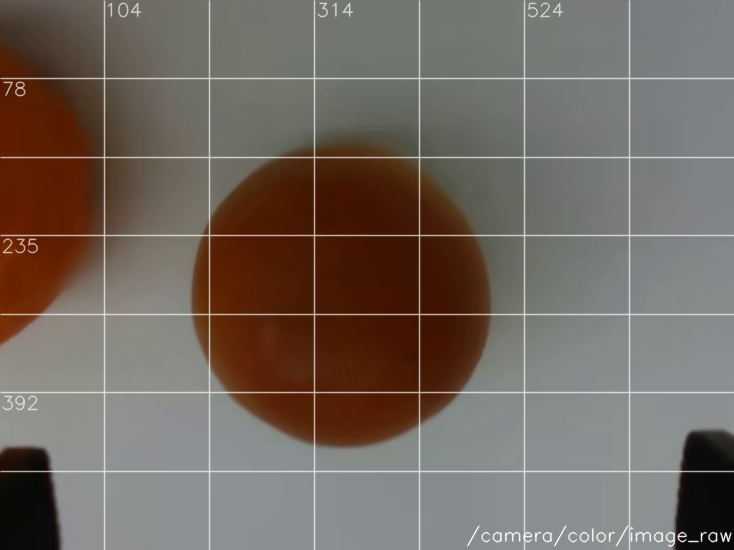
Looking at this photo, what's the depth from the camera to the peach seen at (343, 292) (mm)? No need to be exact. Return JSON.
{"answer_mm": 163}
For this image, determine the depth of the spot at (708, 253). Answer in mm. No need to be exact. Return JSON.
{"answer_mm": 208}
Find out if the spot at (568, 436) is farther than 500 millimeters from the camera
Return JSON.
{"answer": false}
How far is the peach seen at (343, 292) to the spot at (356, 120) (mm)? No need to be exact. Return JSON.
{"answer_mm": 59}
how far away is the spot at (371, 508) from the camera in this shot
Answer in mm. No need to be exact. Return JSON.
{"answer_mm": 222}
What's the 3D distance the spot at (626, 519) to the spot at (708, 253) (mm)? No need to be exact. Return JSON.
{"answer_mm": 72}
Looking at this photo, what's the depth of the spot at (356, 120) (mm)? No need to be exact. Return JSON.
{"answer_mm": 204}
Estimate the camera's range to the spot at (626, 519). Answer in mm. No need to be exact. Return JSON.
{"answer_mm": 221}
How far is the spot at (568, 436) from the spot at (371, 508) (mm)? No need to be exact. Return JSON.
{"answer_mm": 55}
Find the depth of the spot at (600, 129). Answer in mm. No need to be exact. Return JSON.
{"answer_mm": 203}
